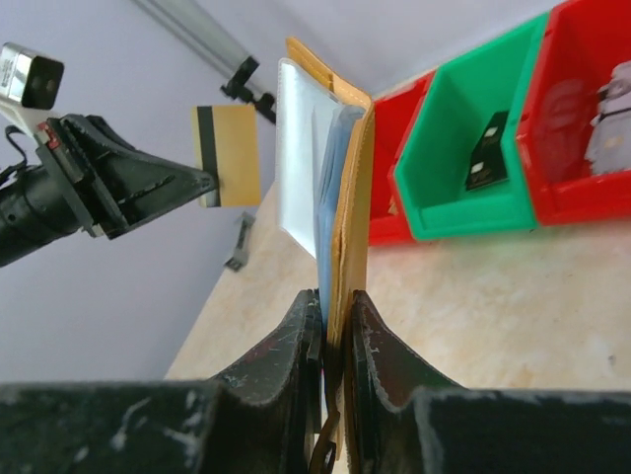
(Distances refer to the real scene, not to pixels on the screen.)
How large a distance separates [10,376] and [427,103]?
0.773 meters

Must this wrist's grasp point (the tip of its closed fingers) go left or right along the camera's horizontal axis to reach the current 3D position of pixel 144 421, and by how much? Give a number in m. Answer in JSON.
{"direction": "left", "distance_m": 0.021}

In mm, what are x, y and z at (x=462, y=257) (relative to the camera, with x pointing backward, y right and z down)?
(-377, 134, 18)

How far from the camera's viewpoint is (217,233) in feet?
2.990

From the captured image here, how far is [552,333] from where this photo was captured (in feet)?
0.897

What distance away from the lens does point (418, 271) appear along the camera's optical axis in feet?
1.358

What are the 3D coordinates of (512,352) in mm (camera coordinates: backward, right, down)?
(-290, 139, 81)

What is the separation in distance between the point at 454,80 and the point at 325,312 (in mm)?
388

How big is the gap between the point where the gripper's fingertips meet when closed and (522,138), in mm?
207

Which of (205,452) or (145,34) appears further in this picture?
(145,34)

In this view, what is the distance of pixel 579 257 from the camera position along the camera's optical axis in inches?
11.33

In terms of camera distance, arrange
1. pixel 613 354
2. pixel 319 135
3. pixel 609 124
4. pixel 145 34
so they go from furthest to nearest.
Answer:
pixel 145 34 → pixel 609 124 → pixel 613 354 → pixel 319 135

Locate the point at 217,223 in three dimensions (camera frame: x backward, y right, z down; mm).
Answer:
(-912, -203, -28)

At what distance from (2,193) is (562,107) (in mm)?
447

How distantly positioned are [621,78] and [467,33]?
1.026ft

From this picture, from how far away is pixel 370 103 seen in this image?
0.140 meters

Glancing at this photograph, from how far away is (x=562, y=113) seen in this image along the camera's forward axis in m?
0.309

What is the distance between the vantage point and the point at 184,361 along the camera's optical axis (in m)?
0.766

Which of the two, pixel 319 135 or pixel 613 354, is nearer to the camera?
pixel 319 135

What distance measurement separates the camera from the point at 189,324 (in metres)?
0.874

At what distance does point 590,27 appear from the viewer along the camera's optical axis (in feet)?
1.062

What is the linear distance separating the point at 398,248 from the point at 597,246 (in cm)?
20.7

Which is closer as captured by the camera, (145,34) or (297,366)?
(297,366)

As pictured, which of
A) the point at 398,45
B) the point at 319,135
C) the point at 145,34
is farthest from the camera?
the point at 145,34

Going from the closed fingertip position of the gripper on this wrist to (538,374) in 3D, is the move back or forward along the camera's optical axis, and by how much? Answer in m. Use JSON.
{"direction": "forward", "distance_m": 0.118}

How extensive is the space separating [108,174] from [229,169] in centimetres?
9.5

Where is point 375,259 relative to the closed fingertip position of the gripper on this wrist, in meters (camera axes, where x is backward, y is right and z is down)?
(-0.334, 0.061, 0.004)
